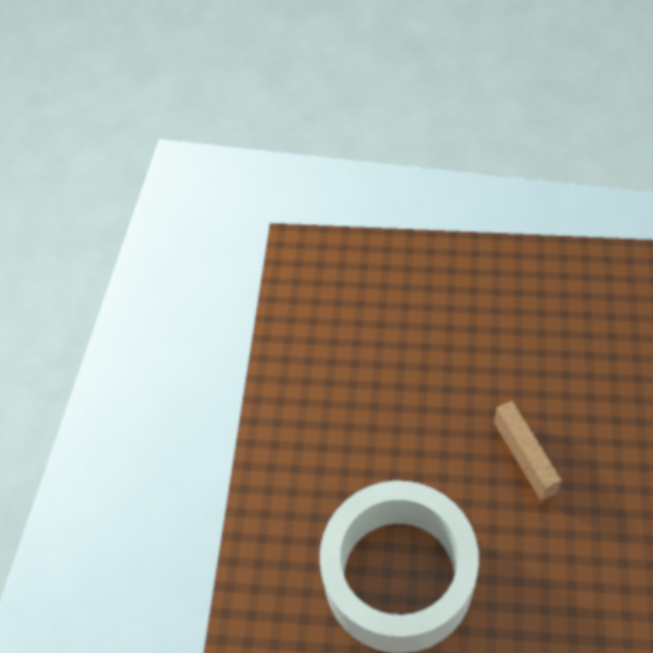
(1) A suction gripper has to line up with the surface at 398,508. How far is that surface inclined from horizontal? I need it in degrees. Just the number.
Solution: 90
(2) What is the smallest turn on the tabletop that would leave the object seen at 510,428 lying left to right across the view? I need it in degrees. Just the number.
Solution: 65
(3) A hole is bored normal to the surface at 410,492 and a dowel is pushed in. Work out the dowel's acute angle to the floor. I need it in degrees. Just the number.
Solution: 89
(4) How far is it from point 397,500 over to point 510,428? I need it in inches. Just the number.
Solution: 4
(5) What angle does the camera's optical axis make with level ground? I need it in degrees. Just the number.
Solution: 60
